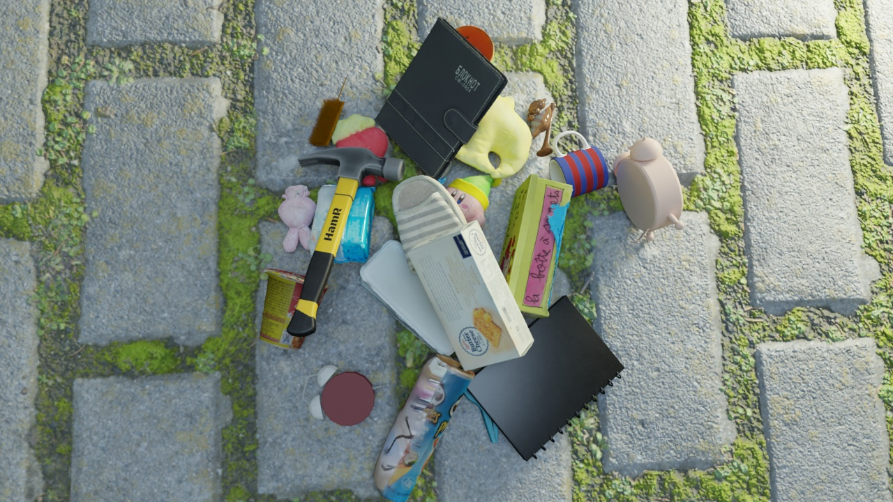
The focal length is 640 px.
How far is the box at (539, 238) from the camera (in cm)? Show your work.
Opposite edges: (550, 179), (523, 315)
Physical size ~ 22.6 cm
Size in pixels = sqrt((550 - 523)**2 + (315 - 179)**2) = 139 px
Depth = focal length * physical size / size in pixels = 640 * 22.6 / 139 = 104.1 cm
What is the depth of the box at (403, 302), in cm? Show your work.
Opposite edges: (387, 241), (448, 356)
Physical size ~ 21.5 cm
Size in pixels = sqrt((448 - 387)**2 + (356 - 241)**2) = 130 px
Depth = focal length * physical size / size in pixels = 640 * 21.5 / 130 = 105.8 cm
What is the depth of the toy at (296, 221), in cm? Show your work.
Opposite edges: (300, 184), (308, 250)
Physical size ~ 11.0 cm
Size in pixels = sqrt((308 - 300)**2 + (250 - 184)**2) = 66 px
Depth = focal length * physical size / size in pixels = 640 * 11.0 / 66 = 106.7 cm
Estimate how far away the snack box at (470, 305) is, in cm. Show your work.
Opposite edges: (441, 237), (502, 362)
Physical size ~ 20.8 cm
Size in pixels = sqrt((502 - 441)**2 + (362 - 237)**2) = 139 px
Depth = focal length * physical size / size in pixels = 640 * 20.8 / 139 = 95.8 cm
